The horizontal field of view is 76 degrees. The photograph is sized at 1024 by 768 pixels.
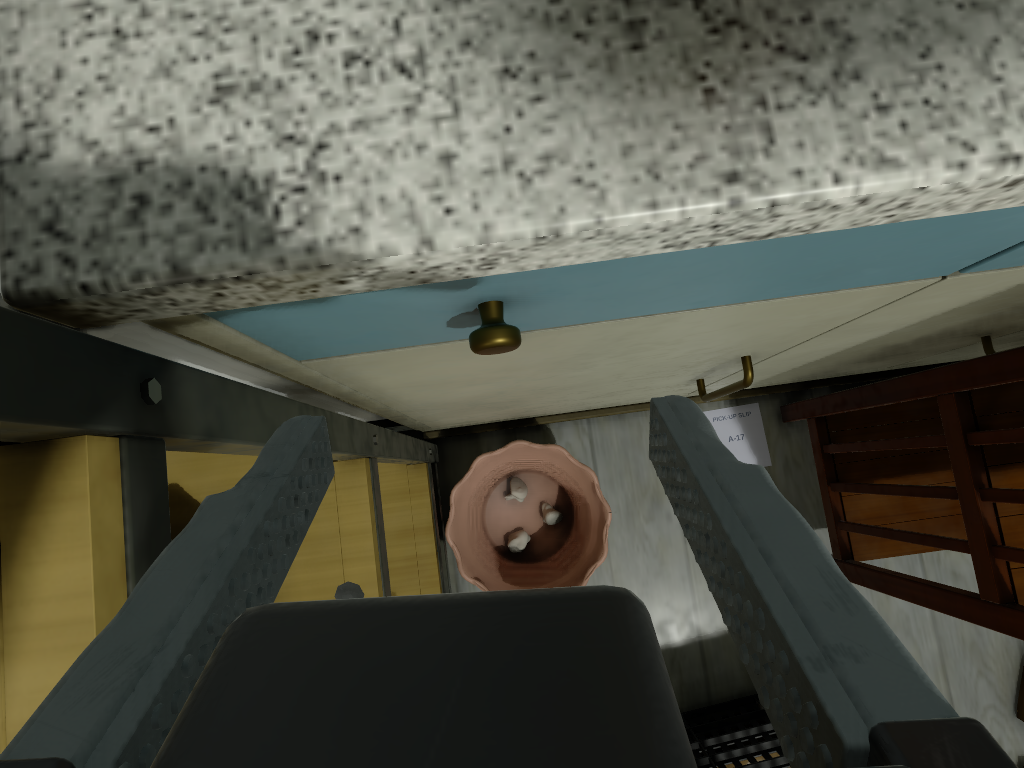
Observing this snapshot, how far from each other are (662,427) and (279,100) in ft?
0.527

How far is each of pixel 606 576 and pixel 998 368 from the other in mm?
664

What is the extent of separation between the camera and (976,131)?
0.683ft

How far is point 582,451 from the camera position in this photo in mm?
1136

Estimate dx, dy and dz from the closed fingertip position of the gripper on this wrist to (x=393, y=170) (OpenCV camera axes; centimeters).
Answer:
(-3.2, -8.1, 4.0)

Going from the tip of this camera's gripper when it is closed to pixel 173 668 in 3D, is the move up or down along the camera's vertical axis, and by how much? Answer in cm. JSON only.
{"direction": "down", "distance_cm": 2.5}

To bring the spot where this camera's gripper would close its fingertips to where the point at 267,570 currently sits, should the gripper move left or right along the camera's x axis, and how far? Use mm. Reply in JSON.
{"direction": "left", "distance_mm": 39}

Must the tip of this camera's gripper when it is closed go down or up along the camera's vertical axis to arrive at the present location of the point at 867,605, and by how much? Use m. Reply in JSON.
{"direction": "down", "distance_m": 0.017}

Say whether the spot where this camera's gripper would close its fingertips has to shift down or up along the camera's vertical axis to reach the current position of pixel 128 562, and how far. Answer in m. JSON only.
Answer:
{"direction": "down", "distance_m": 0.048}

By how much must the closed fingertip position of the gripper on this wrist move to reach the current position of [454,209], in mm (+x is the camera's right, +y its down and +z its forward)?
(-12, -68, 38)

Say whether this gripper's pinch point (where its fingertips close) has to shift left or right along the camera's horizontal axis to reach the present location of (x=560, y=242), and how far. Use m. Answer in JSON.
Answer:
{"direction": "right", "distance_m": 0.021}

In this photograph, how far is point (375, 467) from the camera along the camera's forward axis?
631 millimetres

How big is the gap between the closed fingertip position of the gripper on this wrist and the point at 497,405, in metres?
0.660

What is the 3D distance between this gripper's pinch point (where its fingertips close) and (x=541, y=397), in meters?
0.636

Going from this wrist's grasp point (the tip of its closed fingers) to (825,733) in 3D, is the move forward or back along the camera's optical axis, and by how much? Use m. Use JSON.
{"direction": "back", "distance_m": 0.091}

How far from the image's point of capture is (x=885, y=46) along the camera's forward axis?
212mm

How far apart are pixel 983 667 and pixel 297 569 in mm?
1128

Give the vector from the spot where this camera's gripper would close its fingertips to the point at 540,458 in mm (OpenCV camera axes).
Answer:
(49, 100, 832)

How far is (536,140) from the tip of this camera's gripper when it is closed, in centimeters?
10.0

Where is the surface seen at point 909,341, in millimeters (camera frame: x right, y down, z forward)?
(441, -47, 729)
